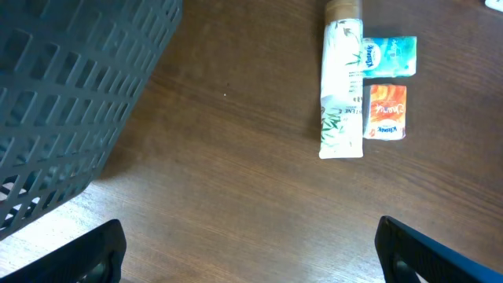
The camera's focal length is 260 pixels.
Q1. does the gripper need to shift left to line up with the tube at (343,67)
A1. No

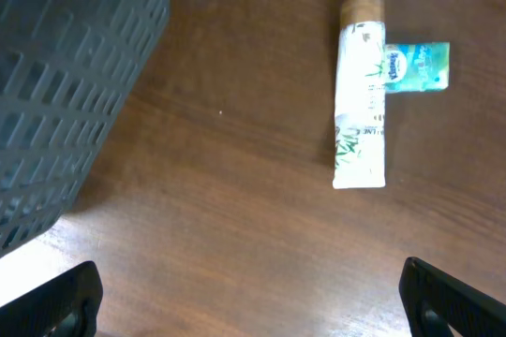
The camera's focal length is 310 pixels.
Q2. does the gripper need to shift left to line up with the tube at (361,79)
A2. No

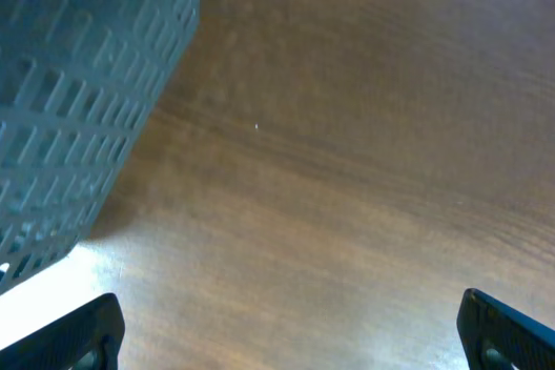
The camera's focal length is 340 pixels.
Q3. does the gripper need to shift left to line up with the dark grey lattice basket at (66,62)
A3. Yes

